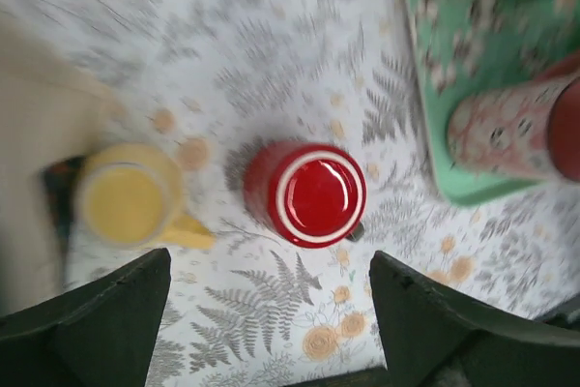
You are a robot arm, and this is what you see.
If this photo were rotated 90 degrees clockwise, would the red mug end up below or above the yellow cup?
A: above B: below

B

Would nudging the camera leftward bring the yellow cup closer to the middle of the view?
A: no B: yes

B

